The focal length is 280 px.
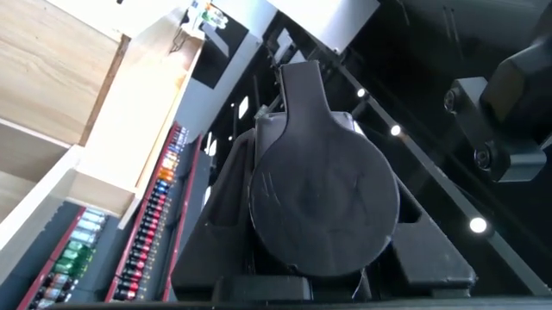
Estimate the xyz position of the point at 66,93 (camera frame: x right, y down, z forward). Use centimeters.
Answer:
(-46.2, -13.5, 61.5)

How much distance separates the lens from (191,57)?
4.606 feet

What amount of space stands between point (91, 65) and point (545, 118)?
71.8cm

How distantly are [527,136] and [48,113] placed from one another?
823 mm

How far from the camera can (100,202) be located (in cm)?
77.3

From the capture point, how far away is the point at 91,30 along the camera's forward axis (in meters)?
0.558

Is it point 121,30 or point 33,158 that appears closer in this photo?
point 121,30

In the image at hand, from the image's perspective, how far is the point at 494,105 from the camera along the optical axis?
0.656 feet

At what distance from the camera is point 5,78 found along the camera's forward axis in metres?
0.583

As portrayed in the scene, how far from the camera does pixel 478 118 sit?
0.682ft

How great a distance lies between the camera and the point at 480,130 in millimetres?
205

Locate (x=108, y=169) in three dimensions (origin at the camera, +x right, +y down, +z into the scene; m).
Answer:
(-0.475, 0.043, 0.792)

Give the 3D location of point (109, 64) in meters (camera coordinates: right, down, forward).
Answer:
(-0.355, -0.192, 0.594)

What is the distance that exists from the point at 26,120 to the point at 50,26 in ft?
0.762

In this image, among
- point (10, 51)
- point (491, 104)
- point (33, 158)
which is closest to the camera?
point (491, 104)

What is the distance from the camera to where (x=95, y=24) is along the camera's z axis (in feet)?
1.817

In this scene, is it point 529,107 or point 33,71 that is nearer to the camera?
point 529,107

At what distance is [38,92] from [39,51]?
0.094 m

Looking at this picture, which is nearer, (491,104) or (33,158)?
(491,104)

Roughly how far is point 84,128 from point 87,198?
216 millimetres

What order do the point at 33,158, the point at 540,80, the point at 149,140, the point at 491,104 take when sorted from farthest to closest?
the point at 149,140, the point at 33,158, the point at 491,104, the point at 540,80

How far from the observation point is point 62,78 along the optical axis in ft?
1.963

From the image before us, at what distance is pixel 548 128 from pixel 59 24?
2.448 ft
